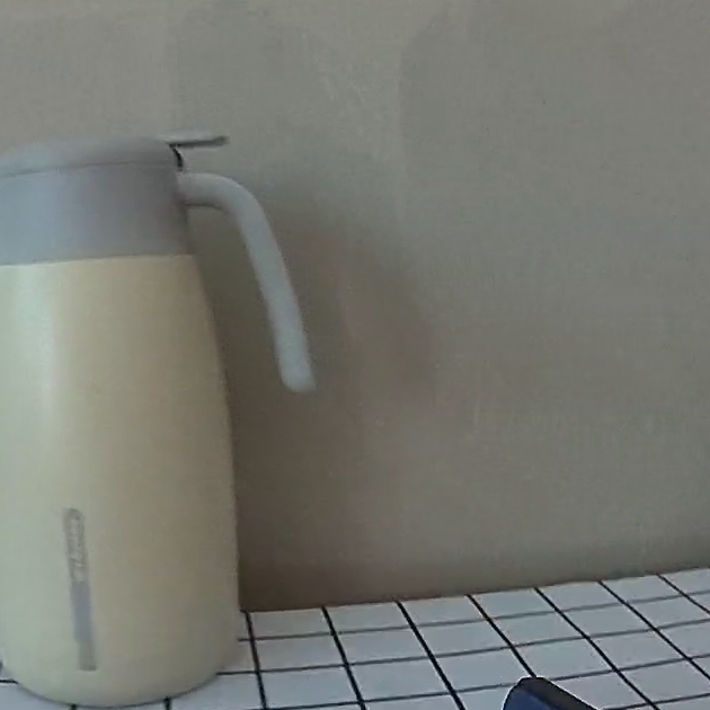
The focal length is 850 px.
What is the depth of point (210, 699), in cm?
41.3
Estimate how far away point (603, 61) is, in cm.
47.3
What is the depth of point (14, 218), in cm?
37.0
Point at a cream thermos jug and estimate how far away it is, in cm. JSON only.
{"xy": [107, 434], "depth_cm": 37.5}
